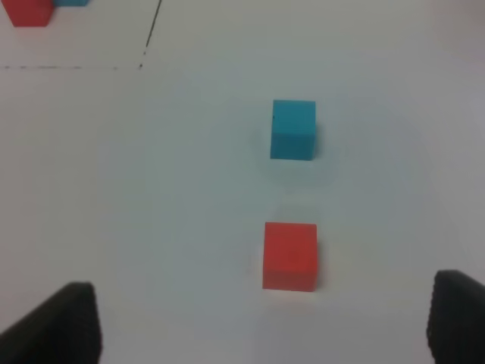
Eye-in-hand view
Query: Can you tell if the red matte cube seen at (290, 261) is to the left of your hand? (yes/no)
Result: No.
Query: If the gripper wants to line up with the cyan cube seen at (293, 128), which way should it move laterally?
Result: right
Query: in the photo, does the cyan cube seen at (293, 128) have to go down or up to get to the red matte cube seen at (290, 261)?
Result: down
